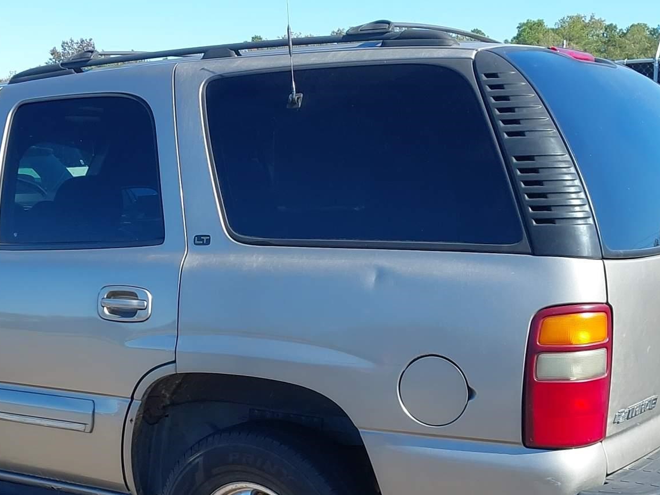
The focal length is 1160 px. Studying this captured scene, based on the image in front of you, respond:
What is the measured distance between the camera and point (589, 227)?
3522 mm

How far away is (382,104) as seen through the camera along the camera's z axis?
3859 millimetres

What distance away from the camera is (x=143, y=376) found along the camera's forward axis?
4.07 meters

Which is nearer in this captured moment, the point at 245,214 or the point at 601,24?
the point at 245,214

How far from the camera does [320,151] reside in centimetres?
395

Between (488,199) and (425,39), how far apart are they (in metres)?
0.69

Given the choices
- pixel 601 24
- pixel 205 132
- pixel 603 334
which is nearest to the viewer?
pixel 603 334

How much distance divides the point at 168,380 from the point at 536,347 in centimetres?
135

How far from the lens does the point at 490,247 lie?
356 cm

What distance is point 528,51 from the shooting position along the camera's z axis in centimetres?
400

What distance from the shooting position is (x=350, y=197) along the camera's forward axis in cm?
385

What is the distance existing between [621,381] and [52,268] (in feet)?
6.88

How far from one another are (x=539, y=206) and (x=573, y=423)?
0.64m

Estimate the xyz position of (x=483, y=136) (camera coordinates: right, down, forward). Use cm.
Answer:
(46, -33, 367)

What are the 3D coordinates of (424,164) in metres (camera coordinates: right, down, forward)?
(0.29, -0.26, 3.74)

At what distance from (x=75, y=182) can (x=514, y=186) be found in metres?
1.78

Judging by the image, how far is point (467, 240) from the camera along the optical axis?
3597 mm

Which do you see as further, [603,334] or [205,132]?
[205,132]

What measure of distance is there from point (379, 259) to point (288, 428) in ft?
2.29

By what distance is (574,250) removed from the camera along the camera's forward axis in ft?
11.4

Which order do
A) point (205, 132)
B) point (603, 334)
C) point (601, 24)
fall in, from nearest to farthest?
point (603, 334)
point (205, 132)
point (601, 24)

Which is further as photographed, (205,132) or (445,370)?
(205,132)

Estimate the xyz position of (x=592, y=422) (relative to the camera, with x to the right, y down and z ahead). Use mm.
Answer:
(768, 518, 3478)
